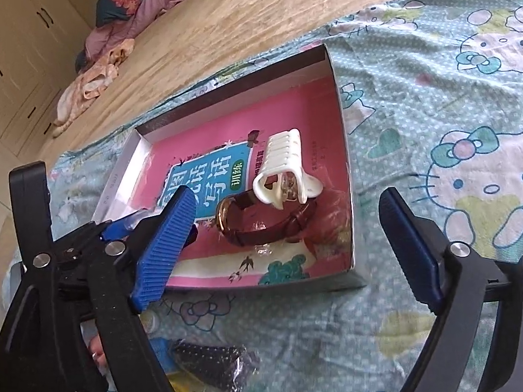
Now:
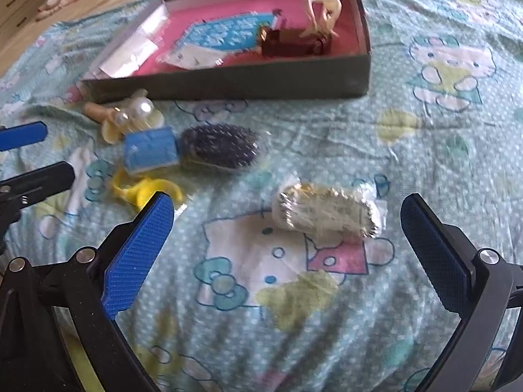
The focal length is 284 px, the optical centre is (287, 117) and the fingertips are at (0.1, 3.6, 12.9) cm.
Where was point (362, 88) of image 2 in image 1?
[358, 284]
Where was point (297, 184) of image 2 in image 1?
out of view
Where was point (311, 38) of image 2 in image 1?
[283, 214]
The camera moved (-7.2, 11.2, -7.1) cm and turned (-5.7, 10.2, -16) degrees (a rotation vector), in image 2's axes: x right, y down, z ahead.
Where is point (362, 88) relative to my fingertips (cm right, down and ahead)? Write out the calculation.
In image 1: (358, 284)
Lens distortion: too large to triangulate
Depth by eye ≈ 22.4 cm
Right of the camera ≈ 6.2 cm
Down from the camera ≈ -2.4 cm
Offset = (right, down, depth) − fingertips = (6.2, -2.4, 22.4) − (0.1, 3.6, 12.9) = (6.1, -6.0, 9.5) cm
If I closed now, would that point be between the fingertips? no
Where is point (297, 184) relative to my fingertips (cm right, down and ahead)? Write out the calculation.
In image 1: out of view, so can't triangulate
Depth by eye ≈ 17.6 cm
Right of the camera = (x − centre x) × depth ÷ focal length = (297 − 287) × 17.6 ÷ 284 = 0.6 cm
Down from the camera = (y − centre y) × depth ÷ focal length = (184 − 117) × 17.6 ÷ 284 = 4.2 cm
Offset = (right, down, depth) − fingertips = (0.6, 4.2, 17.6) − (0.1, 3.6, 12.9) = (0.5, 0.6, 4.7) cm
If I closed now, would that point be between the fingertips? no
